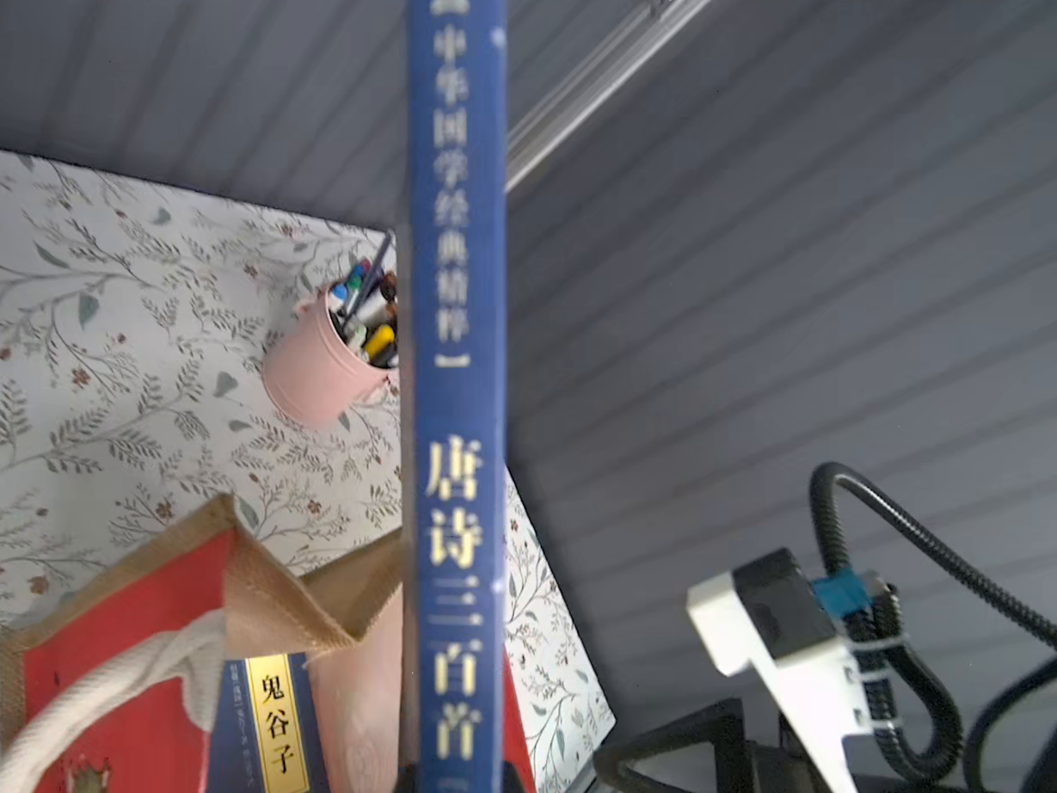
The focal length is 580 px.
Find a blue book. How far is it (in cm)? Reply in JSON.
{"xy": [450, 230], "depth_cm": 5.5}
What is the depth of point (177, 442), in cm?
48.0
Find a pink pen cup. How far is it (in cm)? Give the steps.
Position in the image: (318, 376)
Edge pixels: (281, 339), (350, 404)
Apparent size = sqrt((350 - 281)^2 + (404 - 339)^2) = 95 px
Physical size: about 8.4 cm
Depth = focal length * physical size / apparent size = 580 * 8.4 / 95 = 51.3 cm
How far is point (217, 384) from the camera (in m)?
0.529
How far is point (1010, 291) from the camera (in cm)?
50.2
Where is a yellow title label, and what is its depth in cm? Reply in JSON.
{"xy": [278, 673], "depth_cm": 39.8}
